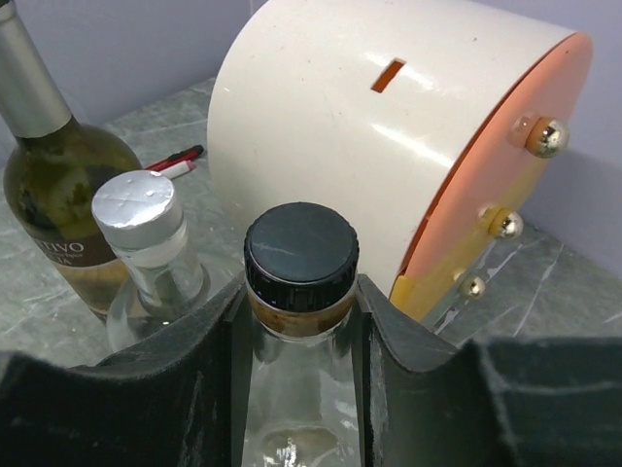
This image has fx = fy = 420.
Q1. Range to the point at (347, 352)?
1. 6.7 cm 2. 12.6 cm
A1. 2

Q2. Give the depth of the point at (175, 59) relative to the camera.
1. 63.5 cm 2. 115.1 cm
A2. 1

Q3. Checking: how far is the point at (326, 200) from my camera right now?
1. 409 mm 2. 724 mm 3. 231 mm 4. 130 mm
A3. 3

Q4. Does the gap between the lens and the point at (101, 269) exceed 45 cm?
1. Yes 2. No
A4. 2

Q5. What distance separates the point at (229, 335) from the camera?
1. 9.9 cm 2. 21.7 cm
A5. 1

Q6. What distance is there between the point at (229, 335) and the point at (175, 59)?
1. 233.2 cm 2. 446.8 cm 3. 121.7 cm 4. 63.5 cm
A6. 4

